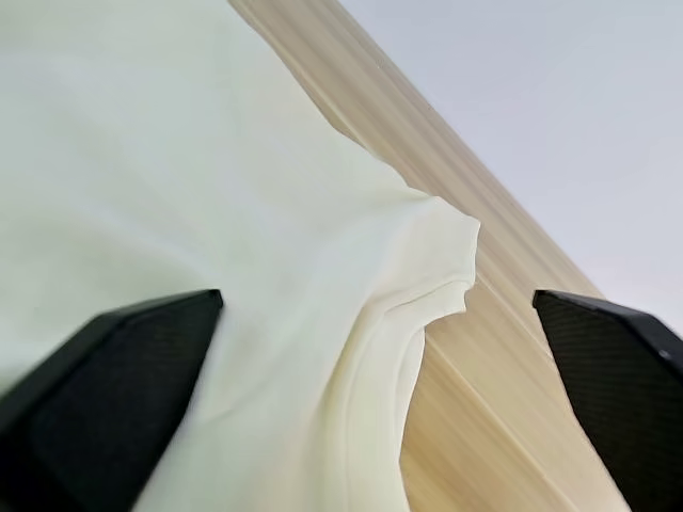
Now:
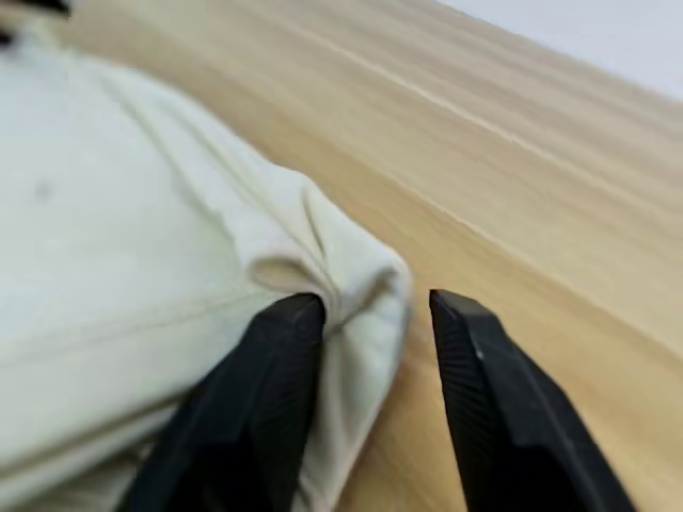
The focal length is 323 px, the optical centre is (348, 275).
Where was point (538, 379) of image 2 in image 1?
on the gripper
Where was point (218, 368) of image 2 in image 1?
on the gripper
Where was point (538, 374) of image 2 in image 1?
on the gripper
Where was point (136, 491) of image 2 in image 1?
on the gripper
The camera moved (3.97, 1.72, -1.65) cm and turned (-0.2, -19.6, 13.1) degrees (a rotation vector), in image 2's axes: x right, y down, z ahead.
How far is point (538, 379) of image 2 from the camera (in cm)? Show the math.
In image 1: it moves with the camera, so can't triangulate
Depth ≈ 6.1 cm
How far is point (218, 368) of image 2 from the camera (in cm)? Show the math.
In image 1: it moves with the camera, so can't triangulate
Depth ≈ 6.3 cm
